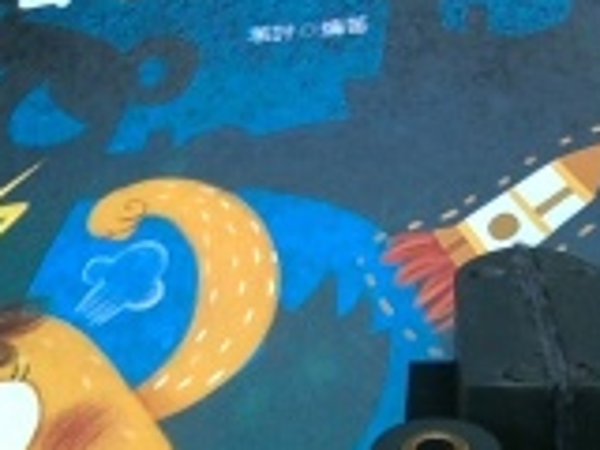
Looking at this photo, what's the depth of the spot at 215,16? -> about 16.3 cm
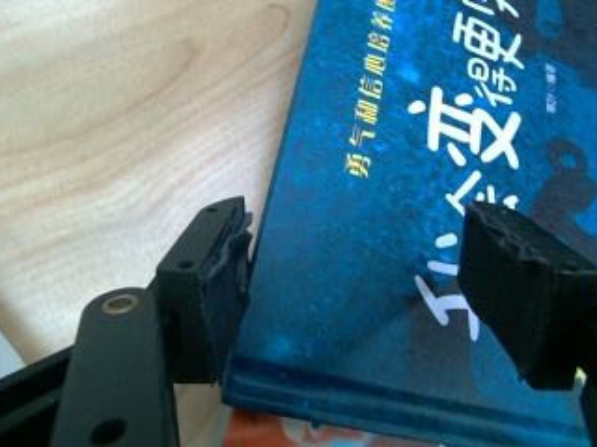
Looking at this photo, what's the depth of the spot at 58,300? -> about 11.5 cm
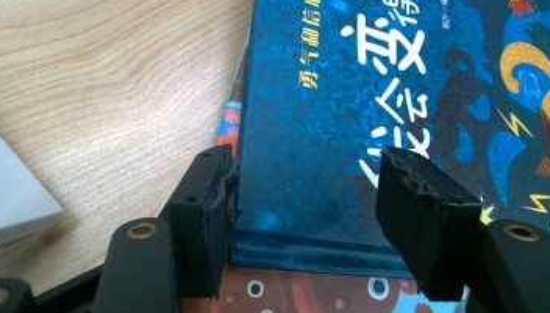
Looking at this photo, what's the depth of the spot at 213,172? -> about 8.2 cm
